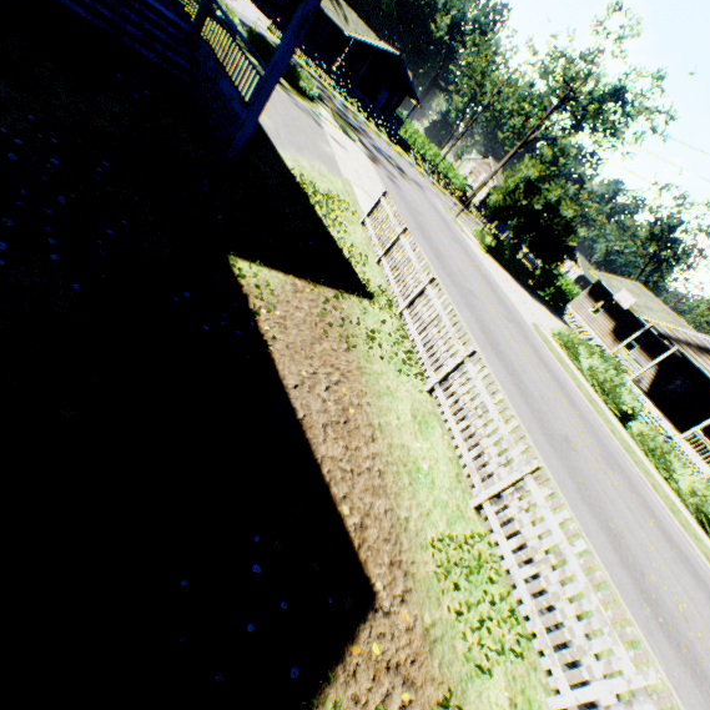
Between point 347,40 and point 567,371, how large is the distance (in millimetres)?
50191

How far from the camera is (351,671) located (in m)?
3.32

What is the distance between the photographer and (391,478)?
17.8 ft

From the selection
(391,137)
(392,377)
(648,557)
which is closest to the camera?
(392,377)

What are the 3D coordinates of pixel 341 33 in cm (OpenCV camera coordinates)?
(-150, -3803, 4912)

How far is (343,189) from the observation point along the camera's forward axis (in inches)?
599

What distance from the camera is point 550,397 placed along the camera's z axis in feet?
46.7

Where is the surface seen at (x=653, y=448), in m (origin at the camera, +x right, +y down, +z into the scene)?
(13.88, 4.36, 17.86)

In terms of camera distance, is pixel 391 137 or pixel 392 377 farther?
pixel 391 137

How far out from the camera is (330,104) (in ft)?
100

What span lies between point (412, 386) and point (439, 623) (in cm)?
422

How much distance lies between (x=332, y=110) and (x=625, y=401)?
2581cm

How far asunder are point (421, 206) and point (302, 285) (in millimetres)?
20354

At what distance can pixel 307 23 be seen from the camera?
8.26 m

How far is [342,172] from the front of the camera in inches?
669

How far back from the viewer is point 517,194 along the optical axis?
3018 centimetres

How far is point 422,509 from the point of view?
17.7ft

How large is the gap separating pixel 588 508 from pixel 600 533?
655 millimetres

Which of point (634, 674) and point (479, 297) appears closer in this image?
point (634, 674)

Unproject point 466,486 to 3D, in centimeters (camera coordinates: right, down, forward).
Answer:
(186, 219, 649)

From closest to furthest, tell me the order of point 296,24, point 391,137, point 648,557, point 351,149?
point 296,24
point 648,557
point 351,149
point 391,137

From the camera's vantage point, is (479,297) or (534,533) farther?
(479,297)

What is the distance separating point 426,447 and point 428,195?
3052 centimetres
